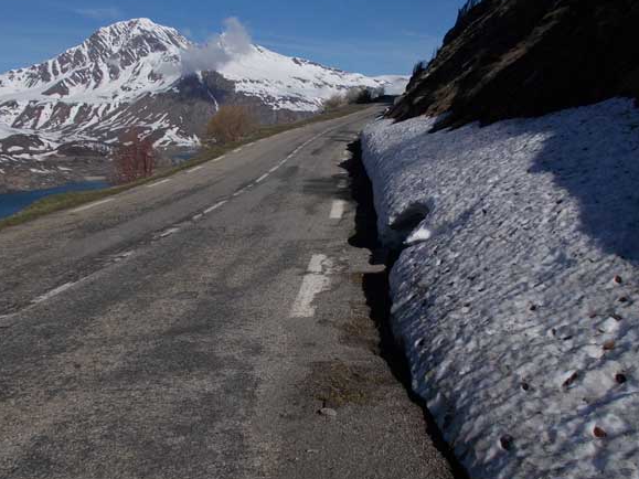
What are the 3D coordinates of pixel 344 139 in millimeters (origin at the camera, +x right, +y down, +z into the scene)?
(1293, -5084, 28653)

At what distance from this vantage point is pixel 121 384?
4353mm

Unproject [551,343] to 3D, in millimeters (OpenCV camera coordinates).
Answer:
(1615, 726, 3907)

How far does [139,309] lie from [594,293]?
173 inches

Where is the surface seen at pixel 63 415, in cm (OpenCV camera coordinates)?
(-178, 122, 389)

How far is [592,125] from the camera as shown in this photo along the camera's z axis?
318 inches

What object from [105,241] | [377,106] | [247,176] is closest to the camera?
[105,241]

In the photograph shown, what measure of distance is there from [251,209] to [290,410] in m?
8.33

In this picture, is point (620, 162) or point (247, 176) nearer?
point (620, 162)

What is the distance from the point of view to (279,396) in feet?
13.8

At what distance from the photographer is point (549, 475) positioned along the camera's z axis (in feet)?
9.26

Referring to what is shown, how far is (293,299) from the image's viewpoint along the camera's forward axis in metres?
6.32

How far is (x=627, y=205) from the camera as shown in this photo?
531cm

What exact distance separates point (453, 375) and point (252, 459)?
1563mm

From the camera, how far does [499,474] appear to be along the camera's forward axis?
3.00m

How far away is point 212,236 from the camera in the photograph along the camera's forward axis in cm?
948

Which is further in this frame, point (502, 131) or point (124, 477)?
point (502, 131)

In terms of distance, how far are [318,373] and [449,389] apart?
1123mm

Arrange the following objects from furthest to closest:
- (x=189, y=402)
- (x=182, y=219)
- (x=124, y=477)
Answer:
1. (x=182, y=219)
2. (x=189, y=402)
3. (x=124, y=477)

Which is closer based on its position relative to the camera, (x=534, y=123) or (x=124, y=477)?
(x=124, y=477)

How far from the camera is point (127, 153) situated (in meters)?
77.6

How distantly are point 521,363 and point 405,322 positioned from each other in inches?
60.0

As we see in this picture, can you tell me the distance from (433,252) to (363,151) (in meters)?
13.2
